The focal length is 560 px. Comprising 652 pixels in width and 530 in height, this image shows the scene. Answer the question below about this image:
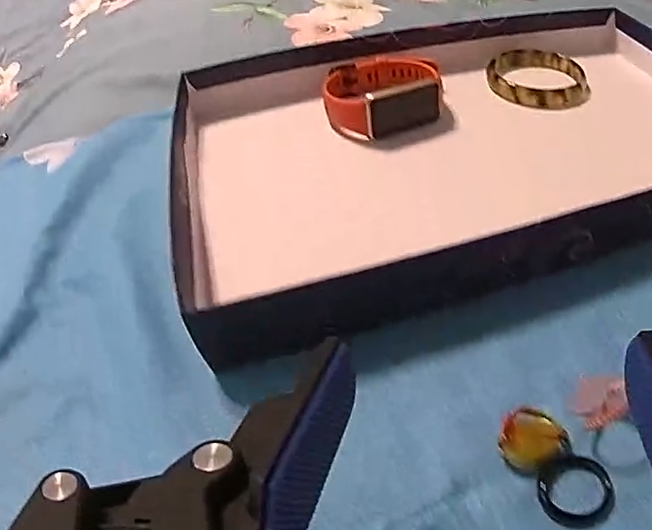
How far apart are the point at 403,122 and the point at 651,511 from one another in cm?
21.5

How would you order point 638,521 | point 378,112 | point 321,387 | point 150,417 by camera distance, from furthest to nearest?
1. point 378,112
2. point 150,417
3. point 638,521
4. point 321,387

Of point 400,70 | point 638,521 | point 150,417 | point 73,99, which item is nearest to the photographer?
point 638,521

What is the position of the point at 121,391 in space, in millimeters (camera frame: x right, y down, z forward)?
(-77, 46, 193)

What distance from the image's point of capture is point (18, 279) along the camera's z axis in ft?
0.767

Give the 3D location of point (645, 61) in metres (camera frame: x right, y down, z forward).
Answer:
(0.208, -0.136, 0.309)

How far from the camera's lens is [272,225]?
0.246 m

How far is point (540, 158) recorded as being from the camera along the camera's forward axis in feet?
0.842

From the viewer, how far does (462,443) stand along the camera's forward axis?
16.3 cm

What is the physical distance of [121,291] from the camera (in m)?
0.227

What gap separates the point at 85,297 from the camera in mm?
228

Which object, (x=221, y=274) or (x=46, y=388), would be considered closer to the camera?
(x=46, y=388)

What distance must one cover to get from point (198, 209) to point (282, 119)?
0.282ft

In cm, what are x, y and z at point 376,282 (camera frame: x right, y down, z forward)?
(1.6, 0.6, 18.2)

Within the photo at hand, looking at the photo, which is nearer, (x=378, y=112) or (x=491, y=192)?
(x=491, y=192)

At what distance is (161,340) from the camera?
0.208 meters

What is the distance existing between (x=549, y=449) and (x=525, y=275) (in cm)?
7.3

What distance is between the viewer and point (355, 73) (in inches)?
12.23

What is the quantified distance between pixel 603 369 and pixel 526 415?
38 mm

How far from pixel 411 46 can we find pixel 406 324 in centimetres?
19.7

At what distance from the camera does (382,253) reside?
0.226m

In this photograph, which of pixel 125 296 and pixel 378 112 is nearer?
pixel 125 296

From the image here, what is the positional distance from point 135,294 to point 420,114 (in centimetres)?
16.6
